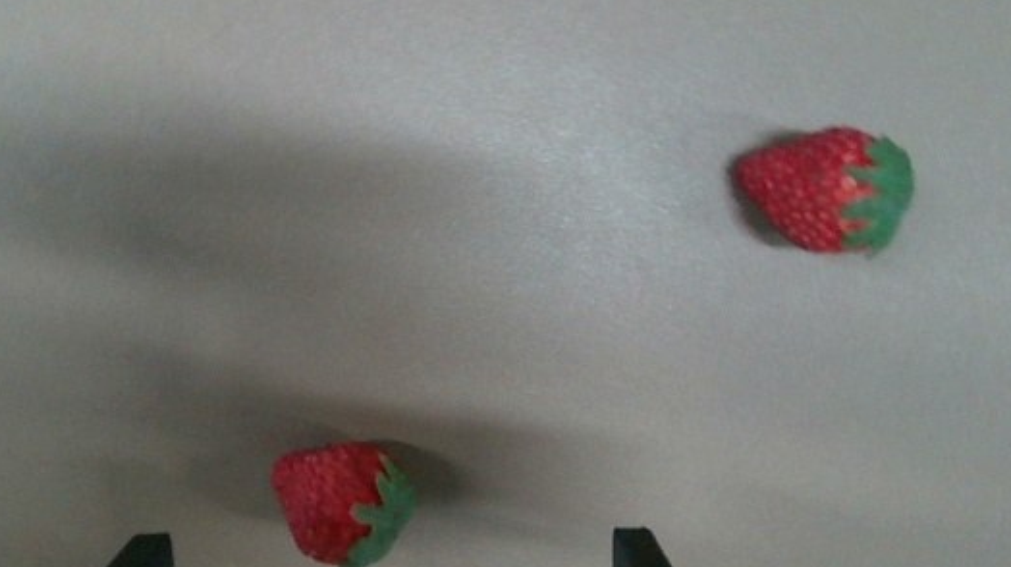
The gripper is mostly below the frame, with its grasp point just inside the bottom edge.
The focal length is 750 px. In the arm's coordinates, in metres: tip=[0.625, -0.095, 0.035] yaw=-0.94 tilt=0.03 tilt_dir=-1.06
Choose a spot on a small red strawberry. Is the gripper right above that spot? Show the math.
Small red strawberry: pixel (836, 186)
Going straight down, the gripper lands at: (397, 498)
Offset right in the picture ≈ 0.102 m
Offset up in the picture ≈ 0.078 m
Picture right, in the arm's axes = (cos(yaw), sin(yaw)) = (cos(-0.94), sin(-0.94)) = (0.590, -0.808)
Picture up, in the arm's axes = (-sin(yaw), cos(yaw)) = (0.808, 0.590)
Move = offset right × picture right + offset up × picture up = 0.102 × (0.590, -0.808) + 0.078 × (0.808, 0.590) = (0.123, -0.036) m
Target = tip + move = (0.625, -0.095) + (0.123, -0.036) = (0.748, -0.131) m
Distance to move = √(0.123² + (-0.036)²) = 0.128 m
Lined up (within 0.02 m)? 0.128 ≥ 0.02, so no
